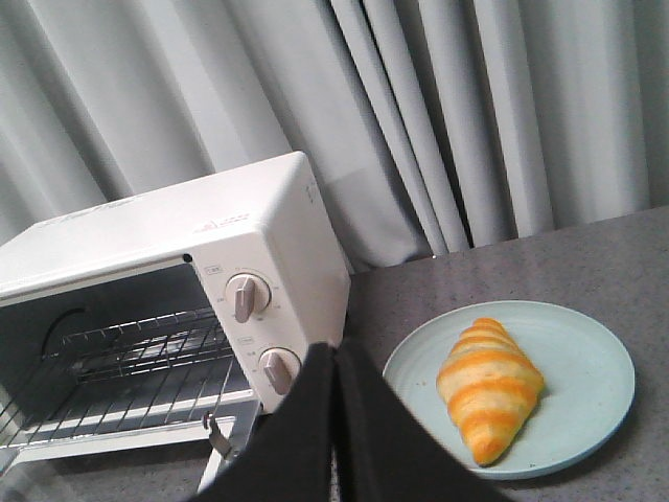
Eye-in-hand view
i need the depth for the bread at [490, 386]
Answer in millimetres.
The bread at [490, 386] lies at roughly 390 mm from the camera.
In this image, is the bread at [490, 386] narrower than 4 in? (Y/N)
Y.
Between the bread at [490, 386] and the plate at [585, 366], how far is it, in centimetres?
The plate at [585, 366] and the bread at [490, 386] sit about 10 cm from each other.
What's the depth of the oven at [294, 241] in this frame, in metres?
From the lens, the oven at [294, 241] is about 0.44 m away.
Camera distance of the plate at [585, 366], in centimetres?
From where the picture was taken, the plate at [585, 366] is about 43 cm away.
